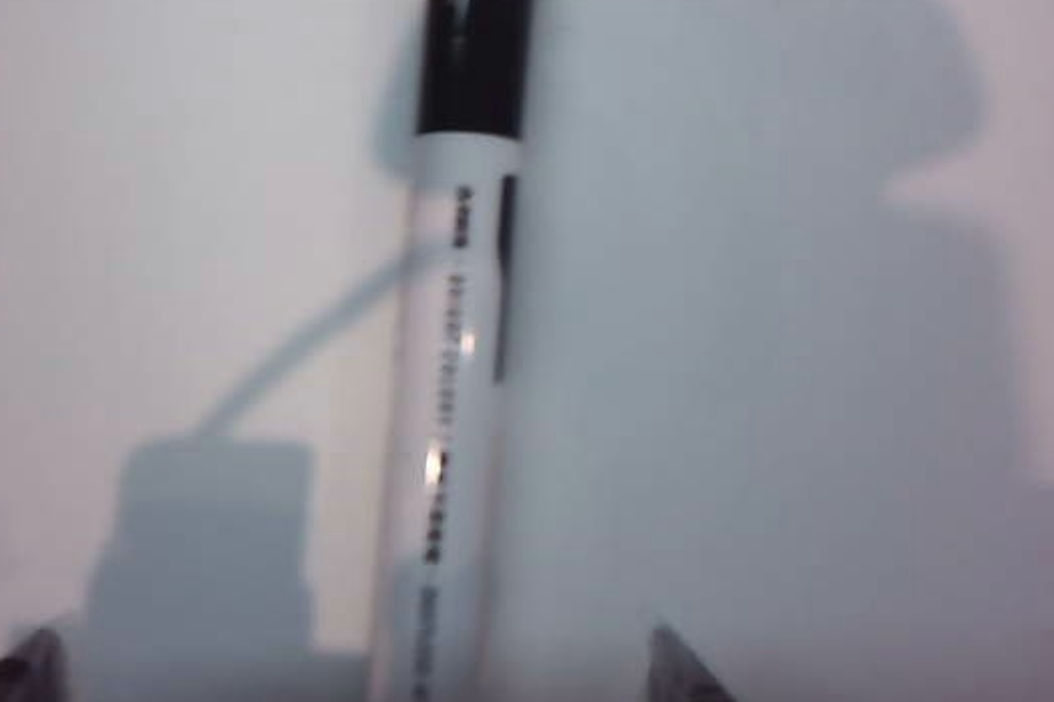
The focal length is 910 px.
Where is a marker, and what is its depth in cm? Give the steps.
Pixel: (441, 461)
Edge pixels: (401, 326), (503, 334)
Span in the image = sqrt((503 - 401)**2 + (334 - 326)**2) = 102 px
Real span ~ 1.4 cm
Distance = focal length * real span / span in the image = 910 * 1.4 / 102 = 12.5 cm
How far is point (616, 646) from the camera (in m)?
0.133
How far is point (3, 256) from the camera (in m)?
0.152
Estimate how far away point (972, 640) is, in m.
0.126
